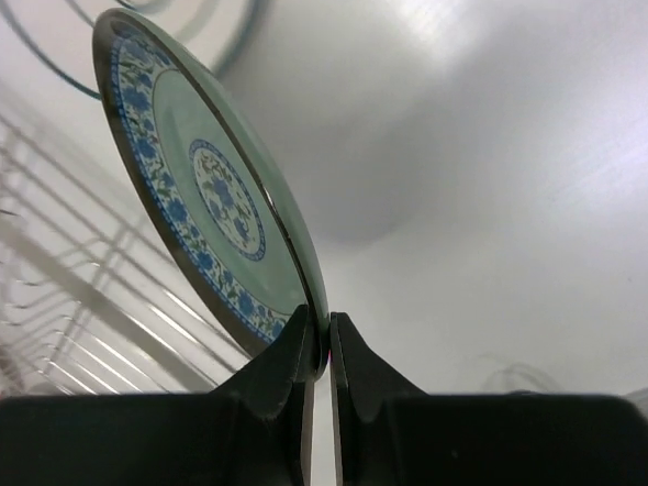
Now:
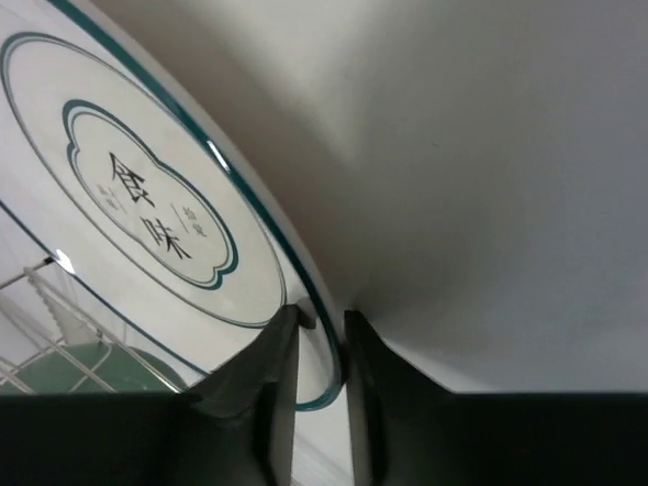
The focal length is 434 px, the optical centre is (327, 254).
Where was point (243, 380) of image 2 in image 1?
on the gripper
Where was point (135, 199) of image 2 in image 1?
out of view
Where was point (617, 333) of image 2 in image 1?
out of view
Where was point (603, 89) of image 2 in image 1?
out of view
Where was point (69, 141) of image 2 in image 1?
out of view
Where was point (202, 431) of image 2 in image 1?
on the gripper
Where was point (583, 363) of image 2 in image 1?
out of view
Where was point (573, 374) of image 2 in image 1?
out of view
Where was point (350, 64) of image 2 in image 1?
out of view
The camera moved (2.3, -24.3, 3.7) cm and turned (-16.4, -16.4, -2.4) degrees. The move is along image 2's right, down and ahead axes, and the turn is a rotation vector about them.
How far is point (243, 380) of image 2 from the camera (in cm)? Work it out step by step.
In image 1: it moves with the camera, so can't triangulate
Depth by eye ≈ 8.3 cm
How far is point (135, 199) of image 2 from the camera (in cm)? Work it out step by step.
In image 1: out of view, so can't triangulate
Depth by eye ≈ 16.4 cm
